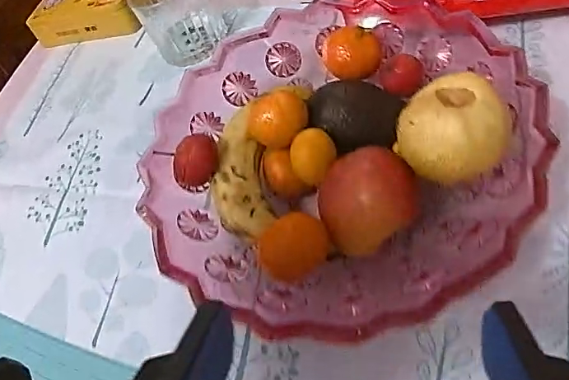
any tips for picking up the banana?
Grip it gently, since the spotted skin suggests it's ripe and will bruise easily.
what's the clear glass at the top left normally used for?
holding drinks
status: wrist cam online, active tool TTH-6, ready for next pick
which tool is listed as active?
TTH-6
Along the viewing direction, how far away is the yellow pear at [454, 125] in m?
0.276 m
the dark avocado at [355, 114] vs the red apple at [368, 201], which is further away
the dark avocado
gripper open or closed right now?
The gripper is open, with its two fingers well apart.
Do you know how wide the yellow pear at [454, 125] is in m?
0.067 m
